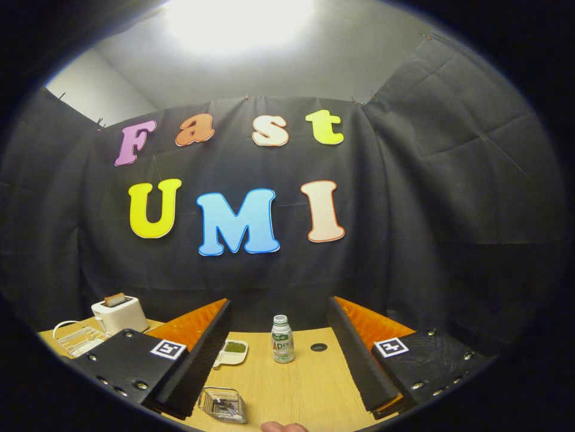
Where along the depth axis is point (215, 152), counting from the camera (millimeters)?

814mm from the camera.

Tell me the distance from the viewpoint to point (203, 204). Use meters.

I'd estimate 0.770m.

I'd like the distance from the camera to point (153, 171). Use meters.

I'd say 0.760m.

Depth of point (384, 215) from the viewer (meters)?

It's 0.800m away.

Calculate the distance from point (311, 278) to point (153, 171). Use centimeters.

Just about 91.9cm.

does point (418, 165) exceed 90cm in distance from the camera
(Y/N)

N

